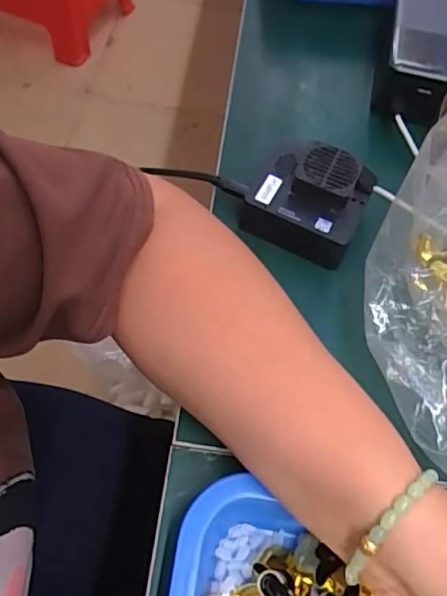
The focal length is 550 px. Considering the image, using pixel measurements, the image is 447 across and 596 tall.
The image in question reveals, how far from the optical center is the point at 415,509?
22.5cm

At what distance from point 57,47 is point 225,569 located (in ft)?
4.977

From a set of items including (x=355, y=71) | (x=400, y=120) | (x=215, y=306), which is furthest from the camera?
(x=355, y=71)

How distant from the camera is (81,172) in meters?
0.285

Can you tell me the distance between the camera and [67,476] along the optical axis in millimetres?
574

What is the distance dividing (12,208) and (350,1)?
1.455 feet

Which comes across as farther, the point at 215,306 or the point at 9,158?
the point at 215,306

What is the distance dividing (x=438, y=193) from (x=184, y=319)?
0.633ft

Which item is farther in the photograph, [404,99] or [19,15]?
[19,15]

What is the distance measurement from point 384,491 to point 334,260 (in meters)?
0.186

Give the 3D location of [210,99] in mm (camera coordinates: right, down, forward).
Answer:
(-33, -523, 1402)

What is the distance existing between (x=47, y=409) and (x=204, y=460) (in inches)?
12.11

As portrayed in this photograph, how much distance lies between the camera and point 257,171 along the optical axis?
39.8 cm

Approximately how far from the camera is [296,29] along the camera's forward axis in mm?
512

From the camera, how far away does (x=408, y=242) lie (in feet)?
1.198

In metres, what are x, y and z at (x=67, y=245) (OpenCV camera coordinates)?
(-0.074, -0.025, 0.259)

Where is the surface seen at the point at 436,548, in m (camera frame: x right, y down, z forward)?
(0.081, 0.094, 0.218)

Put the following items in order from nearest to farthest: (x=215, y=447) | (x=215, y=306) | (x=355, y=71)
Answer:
(x=215, y=306) → (x=215, y=447) → (x=355, y=71)

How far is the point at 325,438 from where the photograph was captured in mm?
245

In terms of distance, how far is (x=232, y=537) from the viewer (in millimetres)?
294

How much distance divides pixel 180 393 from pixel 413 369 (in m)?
0.134

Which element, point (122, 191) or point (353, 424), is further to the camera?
point (122, 191)

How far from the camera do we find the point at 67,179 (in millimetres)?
274
